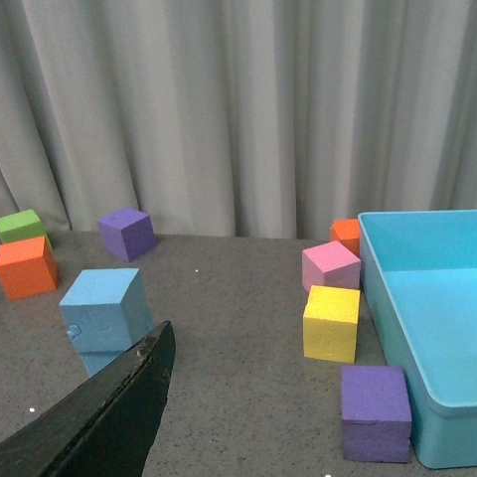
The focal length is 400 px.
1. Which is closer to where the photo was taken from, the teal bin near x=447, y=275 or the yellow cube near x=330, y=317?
the yellow cube
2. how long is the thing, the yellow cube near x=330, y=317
approx. 8.5 cm
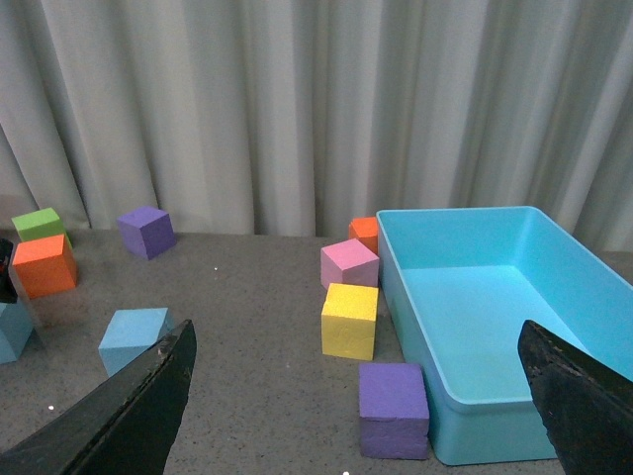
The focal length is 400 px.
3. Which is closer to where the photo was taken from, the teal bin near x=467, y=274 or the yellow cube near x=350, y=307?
the yellow cube
